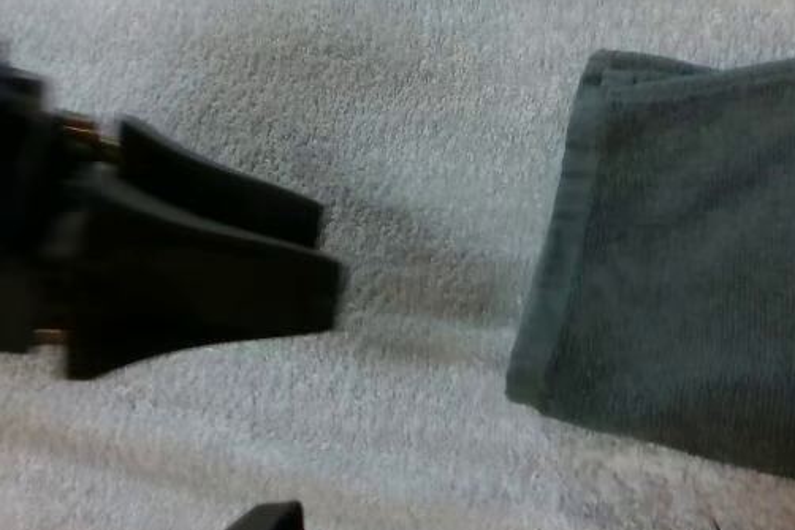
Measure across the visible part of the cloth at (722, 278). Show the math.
Real size ~ 14.1 cm
Edge pixels: (707, 456), (740, 68)
Size in pixels = sqrt((740 - 707)**2 + (456 - 68)**2) = 389 px
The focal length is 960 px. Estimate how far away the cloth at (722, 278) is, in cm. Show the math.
Depth = focal length * real size / size in pixels = 960 * 14.1 / 389 = 34.8 cm
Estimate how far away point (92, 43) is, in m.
0.466
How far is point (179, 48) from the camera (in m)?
0.448
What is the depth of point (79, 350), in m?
0.262
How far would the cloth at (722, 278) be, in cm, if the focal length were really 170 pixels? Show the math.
Depth = focal length * real size / size in pixels = 170 * 14.1 / 389 = 6.2 cm
